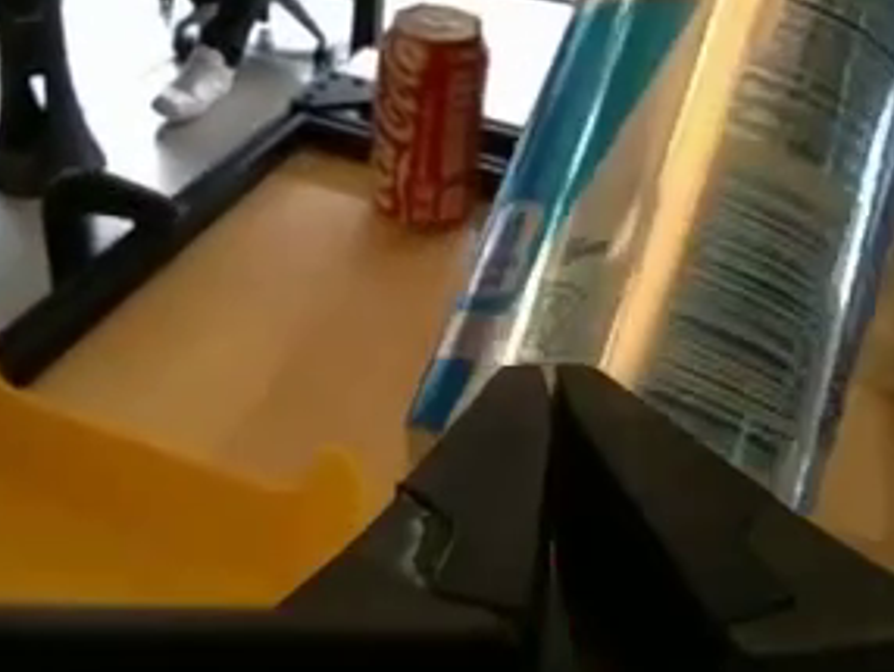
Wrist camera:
Width-wise, the red can located at (429,57) comes in at 2.5 in.
The silver-topped soda can located at (686,239) sits 4.7 in from the camera.
The longest visible dimension of the red can located at (429,57) is 5.2 in.
